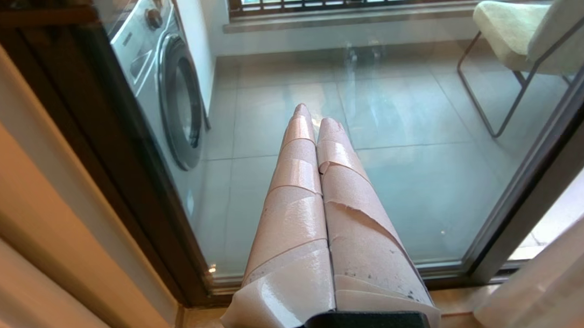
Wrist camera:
depth of the surface at (558, 48)	19.9 inches.
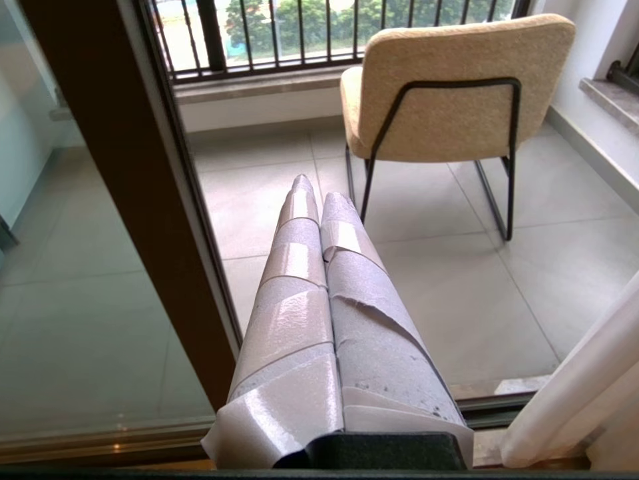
depth of the surface at (606, 185)	72.9 inches.
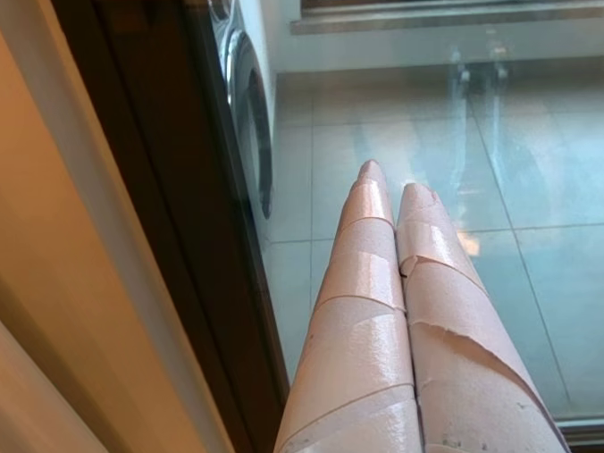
depth of the surface at (258, 380)	30.7 inches.
